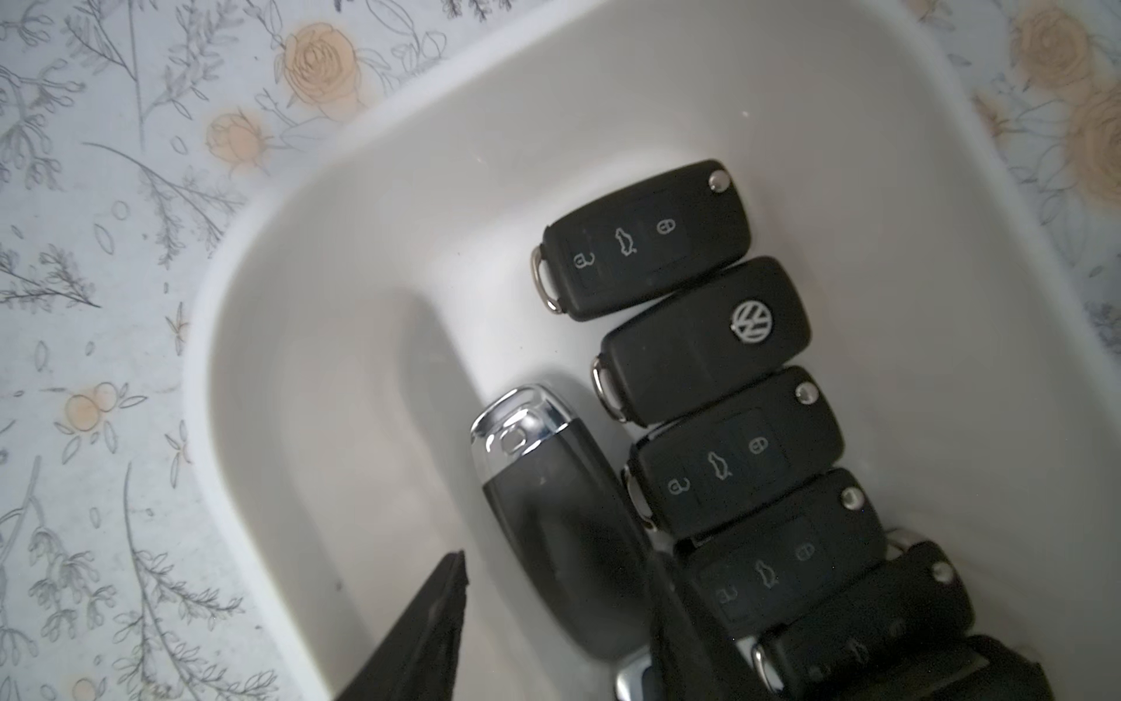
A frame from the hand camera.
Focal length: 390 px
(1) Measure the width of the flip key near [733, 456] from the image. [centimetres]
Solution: Something like 3.3 centimetres.
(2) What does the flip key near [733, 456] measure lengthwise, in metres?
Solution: 0.064 metres.
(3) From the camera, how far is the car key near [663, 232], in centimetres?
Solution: 12.3 centimetres from the camera.
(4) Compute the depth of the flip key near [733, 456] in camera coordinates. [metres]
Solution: Depth: 0.122 metres.
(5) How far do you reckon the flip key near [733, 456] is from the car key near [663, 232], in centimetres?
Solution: I get 6.9 centimetres.
